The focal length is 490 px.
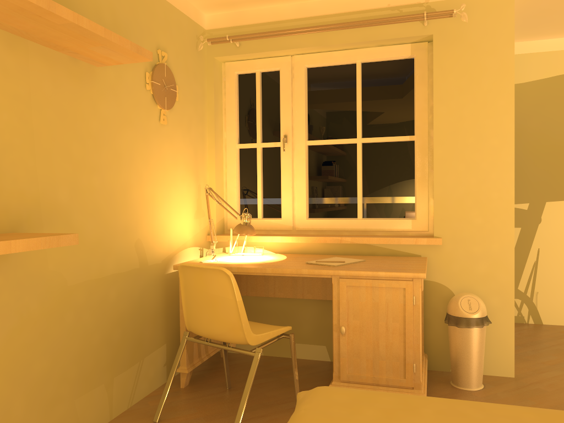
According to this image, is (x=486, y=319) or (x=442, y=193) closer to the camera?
(x=486, y=319)

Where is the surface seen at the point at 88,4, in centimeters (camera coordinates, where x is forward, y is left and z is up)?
(228, 90, 97)

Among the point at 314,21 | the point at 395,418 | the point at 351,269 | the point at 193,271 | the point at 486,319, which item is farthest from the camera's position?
the point at 314,21

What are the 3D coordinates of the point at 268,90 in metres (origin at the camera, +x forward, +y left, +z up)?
(3.51, 0.10, 0.87)

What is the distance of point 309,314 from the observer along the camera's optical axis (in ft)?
10.8

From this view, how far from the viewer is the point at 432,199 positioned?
10.5ft

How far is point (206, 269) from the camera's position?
227 cm

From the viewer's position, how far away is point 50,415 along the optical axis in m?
2.04

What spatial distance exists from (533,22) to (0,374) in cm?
404

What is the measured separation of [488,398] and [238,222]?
1952 mm

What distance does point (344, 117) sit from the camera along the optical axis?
3352mm

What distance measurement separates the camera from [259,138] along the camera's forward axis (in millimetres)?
3519

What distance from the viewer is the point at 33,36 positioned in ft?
6.24

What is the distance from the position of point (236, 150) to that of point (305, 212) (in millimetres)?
690

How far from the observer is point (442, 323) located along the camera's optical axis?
3056mm

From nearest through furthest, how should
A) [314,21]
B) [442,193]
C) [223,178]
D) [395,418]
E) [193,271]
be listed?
1. [395,418]
2. [193,271]
3. [442,193]
4. [314,21]
5. [223,178]

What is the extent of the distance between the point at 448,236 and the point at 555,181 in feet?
5.57

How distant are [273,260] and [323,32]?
5.04 ft

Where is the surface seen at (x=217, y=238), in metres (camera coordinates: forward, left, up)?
(3.44, 0.46, -0.19)

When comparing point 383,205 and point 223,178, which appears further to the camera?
point 223,178

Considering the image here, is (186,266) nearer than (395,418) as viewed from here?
No

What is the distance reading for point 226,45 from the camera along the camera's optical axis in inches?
135

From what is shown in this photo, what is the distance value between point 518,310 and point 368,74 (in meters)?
2.47
